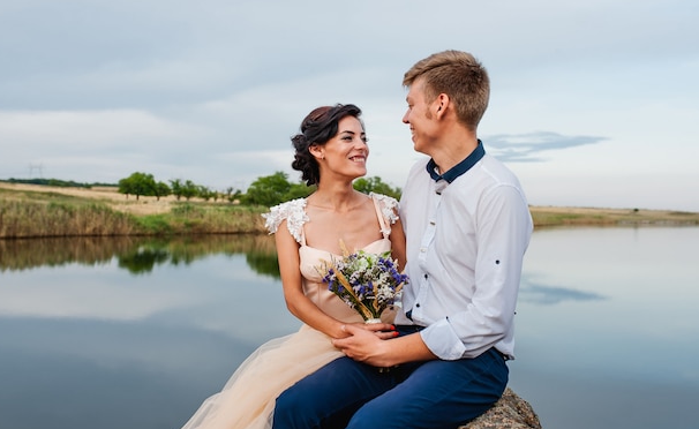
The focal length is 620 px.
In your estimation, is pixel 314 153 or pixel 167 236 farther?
pixel 167 236

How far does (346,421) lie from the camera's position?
254 centimetres

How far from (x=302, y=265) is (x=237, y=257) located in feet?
70.7

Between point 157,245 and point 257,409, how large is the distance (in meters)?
25.3

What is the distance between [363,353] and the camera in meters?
2.50

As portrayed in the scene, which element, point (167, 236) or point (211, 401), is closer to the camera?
point (211, 401)

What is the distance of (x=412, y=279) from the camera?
8.96ft

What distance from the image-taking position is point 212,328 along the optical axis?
13.9m

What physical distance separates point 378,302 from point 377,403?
50 centimetres

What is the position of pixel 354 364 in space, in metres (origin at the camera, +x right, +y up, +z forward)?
(0.02, -0.62, 2.58)

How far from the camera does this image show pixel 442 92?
2.52 metres

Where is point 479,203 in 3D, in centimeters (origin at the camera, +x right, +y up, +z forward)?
(49, 4, 235)

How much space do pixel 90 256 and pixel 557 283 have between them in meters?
16.7

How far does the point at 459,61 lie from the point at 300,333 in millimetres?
1559

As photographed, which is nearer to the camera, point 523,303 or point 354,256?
point 354,256

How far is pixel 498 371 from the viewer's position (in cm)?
240

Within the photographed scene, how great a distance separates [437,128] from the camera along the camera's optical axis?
2580mm

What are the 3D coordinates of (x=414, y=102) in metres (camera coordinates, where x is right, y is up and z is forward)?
(0.27, 0.47, 2.62)

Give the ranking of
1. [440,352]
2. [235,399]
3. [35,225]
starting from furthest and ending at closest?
1. [35,225]
2. [235,399]
3. [440,352]

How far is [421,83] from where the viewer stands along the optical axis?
2.58 m

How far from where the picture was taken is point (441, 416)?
225 centimetres

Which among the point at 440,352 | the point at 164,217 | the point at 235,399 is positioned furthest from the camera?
the point at 164,217

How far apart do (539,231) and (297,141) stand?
149 feet
